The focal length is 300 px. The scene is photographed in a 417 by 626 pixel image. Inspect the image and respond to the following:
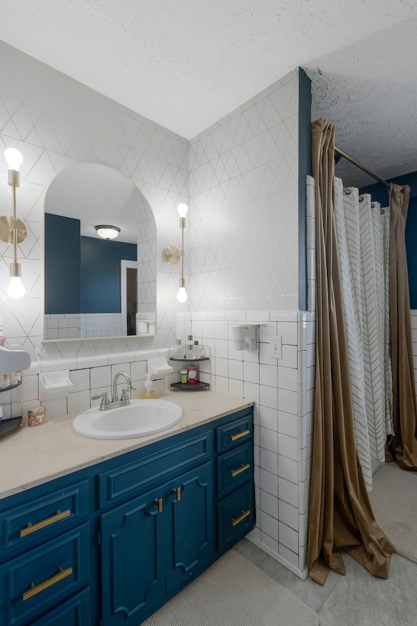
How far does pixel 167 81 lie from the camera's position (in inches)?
65.6

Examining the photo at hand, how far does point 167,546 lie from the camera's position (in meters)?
1.30

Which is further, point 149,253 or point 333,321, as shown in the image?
point 149,253

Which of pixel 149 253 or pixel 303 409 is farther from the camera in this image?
pixel 149 253

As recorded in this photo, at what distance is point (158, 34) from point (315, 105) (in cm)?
101

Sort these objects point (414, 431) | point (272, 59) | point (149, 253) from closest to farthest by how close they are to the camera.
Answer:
point (272, 59) → point (149, 253) → point (414, 431)

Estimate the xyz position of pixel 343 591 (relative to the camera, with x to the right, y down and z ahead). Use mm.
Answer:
(634, 1302, 1412)

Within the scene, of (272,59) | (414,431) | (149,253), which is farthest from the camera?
(414,431)

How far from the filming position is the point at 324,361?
159cm

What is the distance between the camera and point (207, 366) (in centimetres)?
206

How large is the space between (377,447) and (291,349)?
4.66 feet

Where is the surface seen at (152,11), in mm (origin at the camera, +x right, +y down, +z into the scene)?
(-235, -1272, 1271)

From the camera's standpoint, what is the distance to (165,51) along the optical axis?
1470 millimetres

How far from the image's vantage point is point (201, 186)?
83.9 inches

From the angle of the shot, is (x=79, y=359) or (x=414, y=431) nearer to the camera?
(x=79, y=359)

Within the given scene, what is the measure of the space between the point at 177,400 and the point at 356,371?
110 cm

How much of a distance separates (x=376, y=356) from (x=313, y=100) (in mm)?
1780

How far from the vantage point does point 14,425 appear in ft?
4.29

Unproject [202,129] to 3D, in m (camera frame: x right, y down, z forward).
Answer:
(-0.04, -1.28, 2.11)

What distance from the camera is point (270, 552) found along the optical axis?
5.38ft

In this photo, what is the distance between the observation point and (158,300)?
2047 millimetres

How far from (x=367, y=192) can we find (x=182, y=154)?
6.51 ft

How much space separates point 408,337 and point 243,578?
215 centimetres
